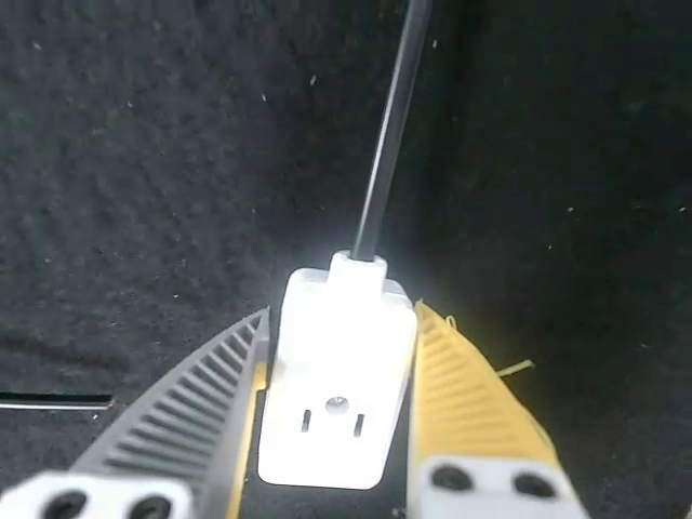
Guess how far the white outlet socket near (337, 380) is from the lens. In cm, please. 11.5 cm.
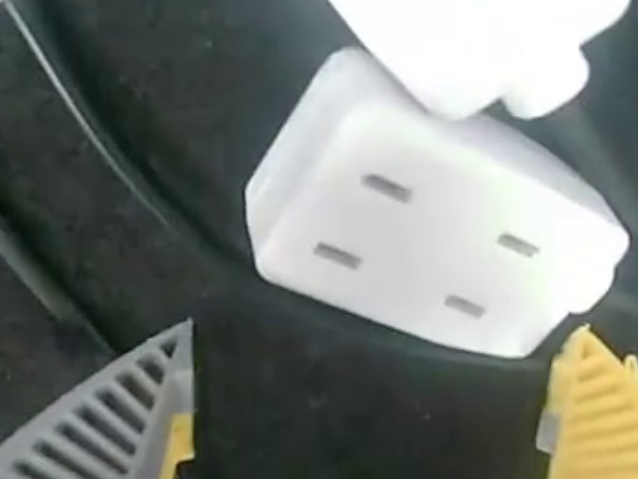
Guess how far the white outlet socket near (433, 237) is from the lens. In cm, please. 10.7 cm.
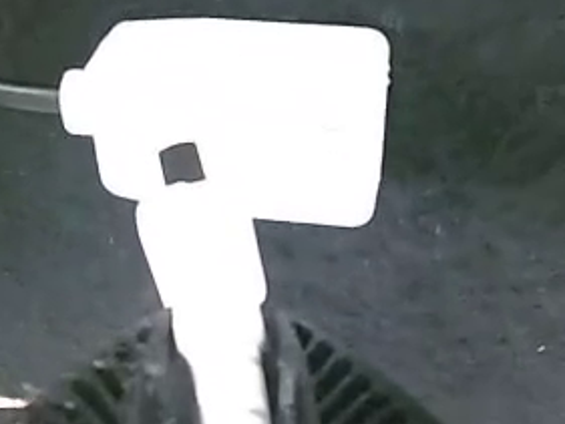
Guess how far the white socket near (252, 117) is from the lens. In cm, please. 14.5 cm.
